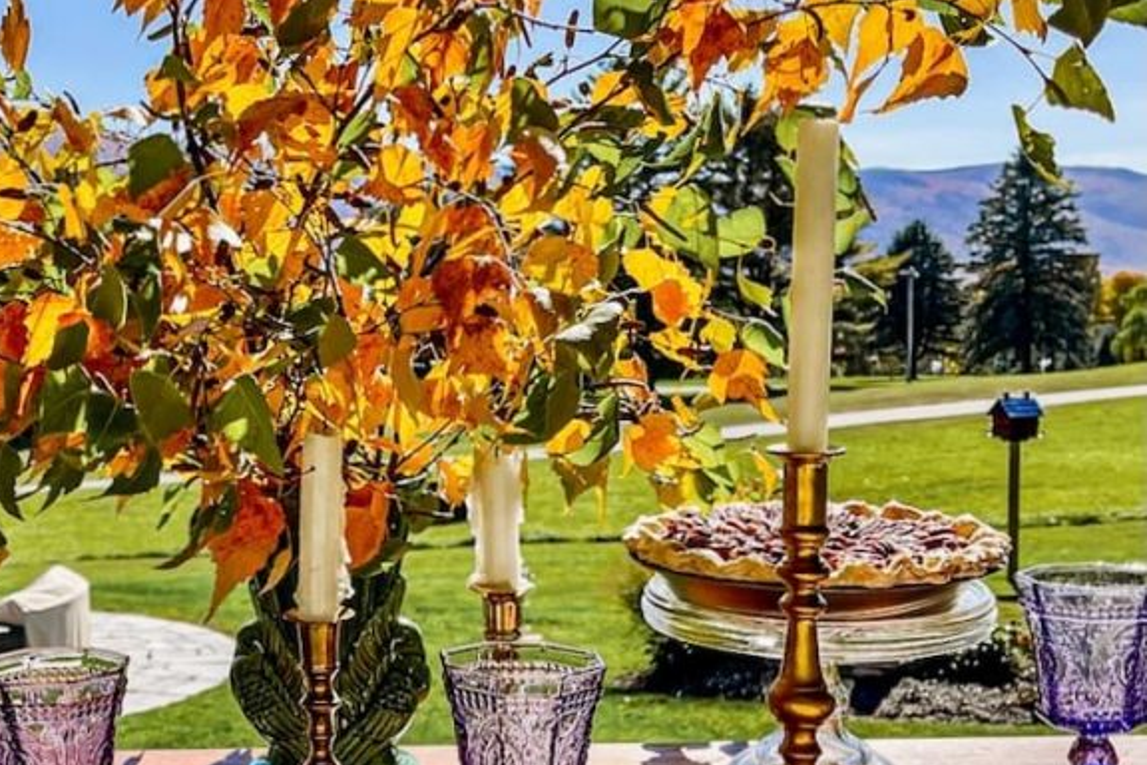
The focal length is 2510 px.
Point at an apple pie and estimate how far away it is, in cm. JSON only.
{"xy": [843, 550], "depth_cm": 170.0}
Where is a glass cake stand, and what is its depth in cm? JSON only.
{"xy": [839, 654], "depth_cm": 161.1}
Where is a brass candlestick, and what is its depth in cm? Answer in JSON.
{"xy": [801, 652], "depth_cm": 131.9}
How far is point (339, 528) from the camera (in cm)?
132.6
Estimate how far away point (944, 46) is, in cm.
122.0
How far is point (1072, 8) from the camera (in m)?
1.17
